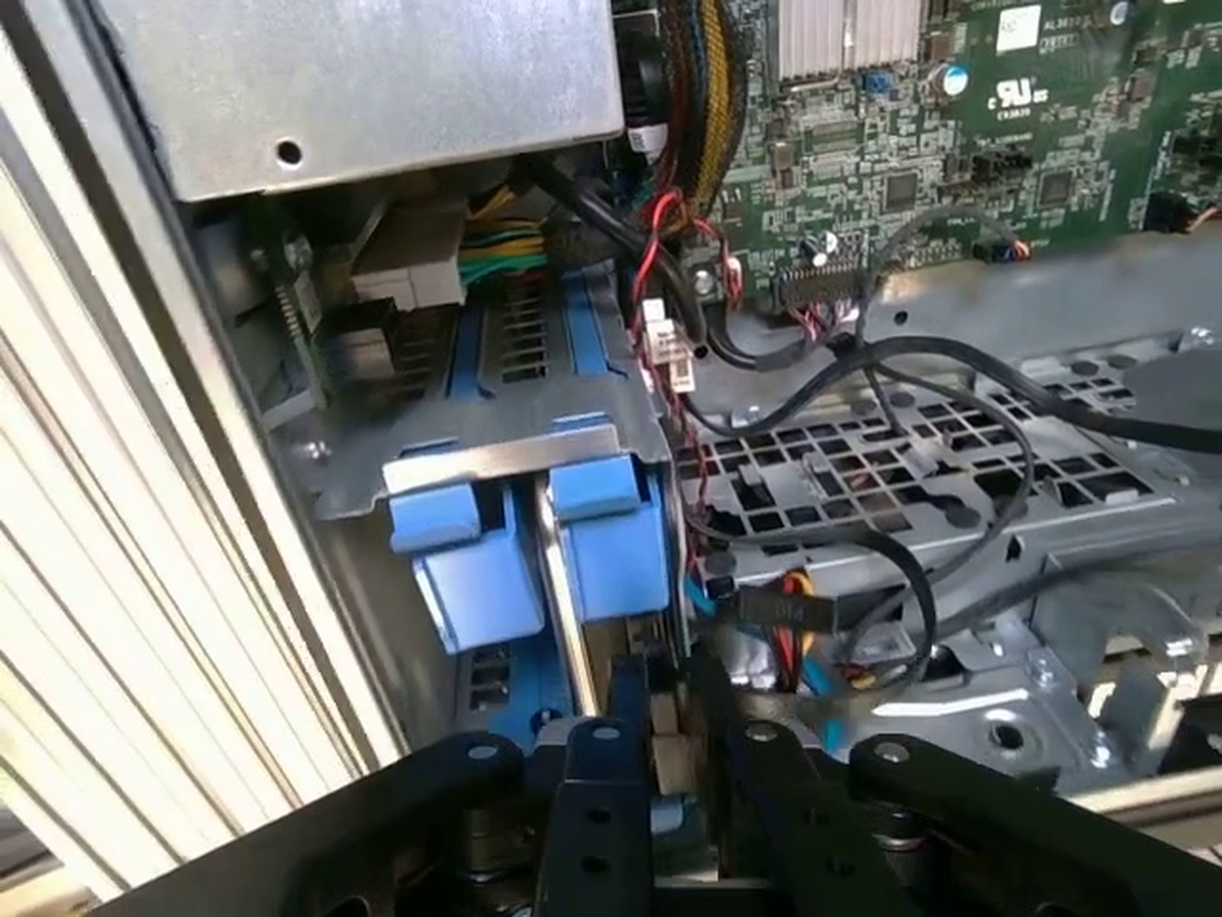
more remote of the blue bracket at [613, 524] and the motherboard at [1062, 115]: The motherboard
